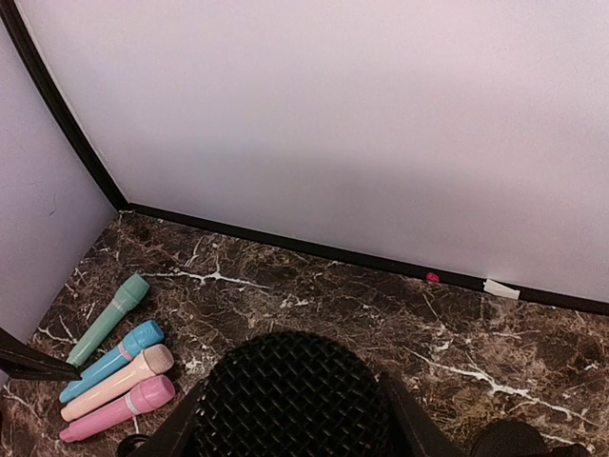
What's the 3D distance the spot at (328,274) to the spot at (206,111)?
approximately 0.308 meters

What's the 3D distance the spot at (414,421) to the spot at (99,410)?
approximately 0.512 meters

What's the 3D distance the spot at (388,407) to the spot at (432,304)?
approximately 0.432 meters

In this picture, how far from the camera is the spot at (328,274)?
approximately 0.510 meters

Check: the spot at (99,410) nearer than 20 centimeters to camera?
no

